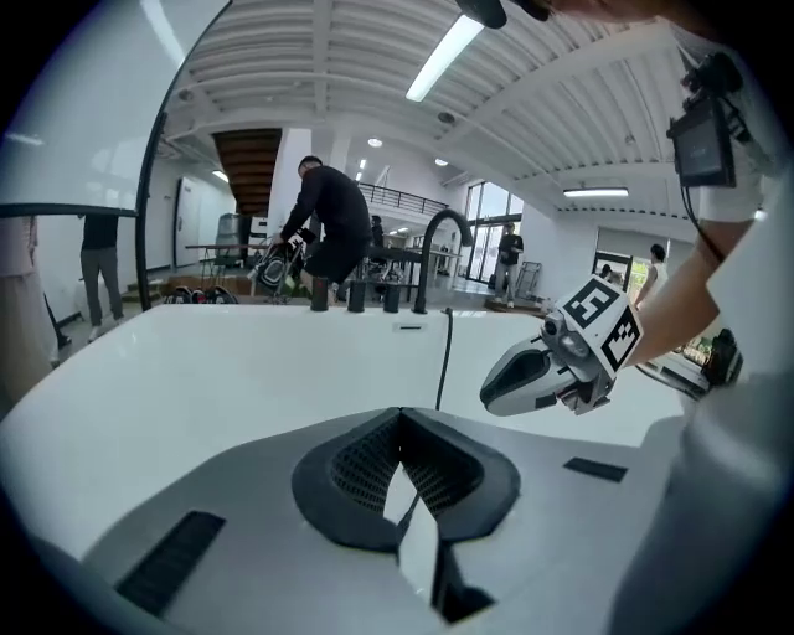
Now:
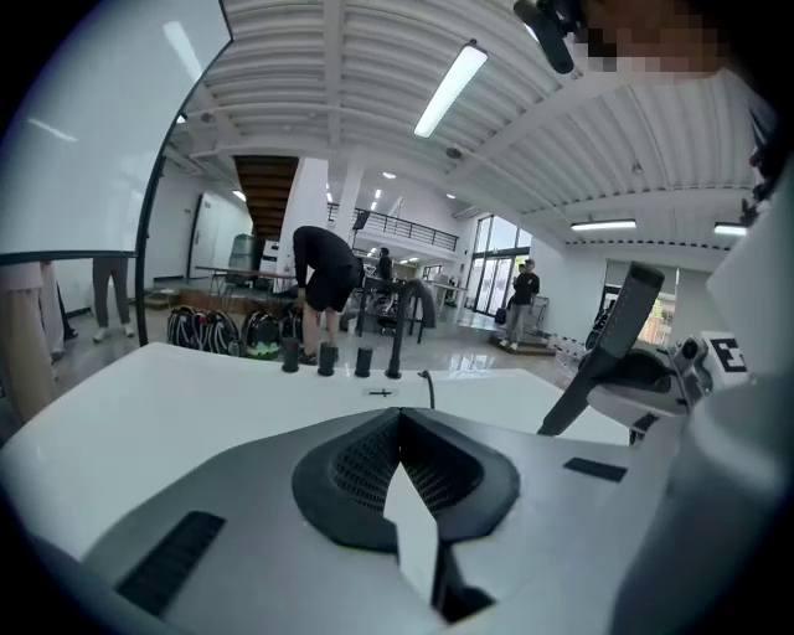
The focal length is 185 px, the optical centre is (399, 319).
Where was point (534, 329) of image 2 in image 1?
[527, 294]
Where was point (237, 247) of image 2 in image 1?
[223, 227]
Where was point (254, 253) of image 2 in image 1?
[242, 232]
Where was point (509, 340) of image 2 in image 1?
[504, 300]
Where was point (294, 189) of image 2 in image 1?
[279, 161]
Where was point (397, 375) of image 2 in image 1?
[423, 311]
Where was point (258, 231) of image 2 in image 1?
[243, 209]
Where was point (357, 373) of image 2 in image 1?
[387, 309]
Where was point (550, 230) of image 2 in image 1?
[542, 196]
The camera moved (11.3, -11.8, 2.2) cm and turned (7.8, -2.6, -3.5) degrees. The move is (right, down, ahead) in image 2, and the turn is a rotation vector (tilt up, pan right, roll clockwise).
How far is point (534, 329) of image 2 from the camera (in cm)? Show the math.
Match in image 1: (527, 294)
Lens distortion: too large to triangulate
Depth by eye ~ 474.0 cm
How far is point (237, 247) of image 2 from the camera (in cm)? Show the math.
Match in image 1: (223, 227)
Lens distortion: too large to triangulate
Depth by eye ~ 296.1 cm
